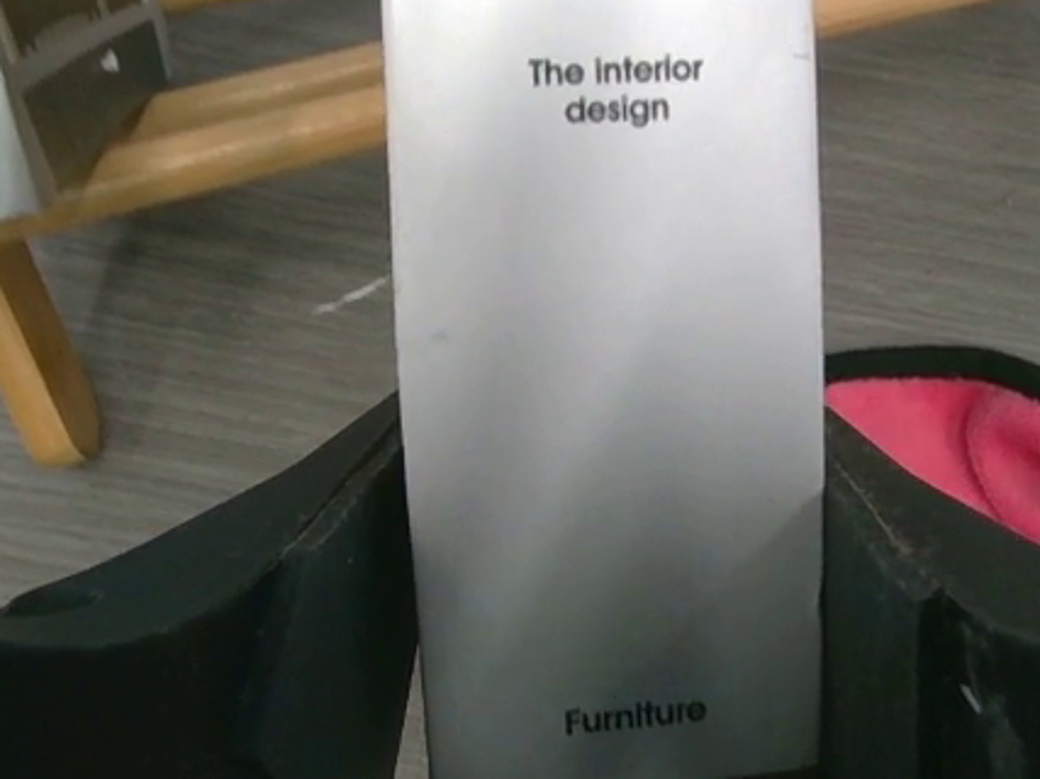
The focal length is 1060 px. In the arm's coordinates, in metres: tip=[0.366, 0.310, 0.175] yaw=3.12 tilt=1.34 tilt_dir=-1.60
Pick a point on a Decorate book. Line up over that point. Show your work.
Decorate book: pixel (614, 298)
Going straight down, the gripper lands at: (601, 411)
Offset right in the image ≈ 0.001 m
Offset up in the image ≈ -0.006 m, ignoring height (the point only appears above the landing spot because of the viewpoint)
Image right, in the arm's axes = (cos(yaw), sin(yaw)) = (cos(3.12), sin(3.12)) = (-1.000, 0.022)
Image up, in the arm's axes = (-sin(yaw), cos(yaw)) = (-0.022, -1.000)
Move = offset right × image right + offset up × image up = 0.001 × (-1.000, 0.022) + (-0.006) × (-0.022, -1.000) = (-0.001, 0.006) m
New position = tip + move = (0.366, 0.310) + (-0.001, 0.006) = (0.365, 0.316) m
Distance to move = √((-0.001)² + 0.006²) = 0.006 m
Lined up before the move (within 0.02 m)? 0.006 < 0.02, so yes
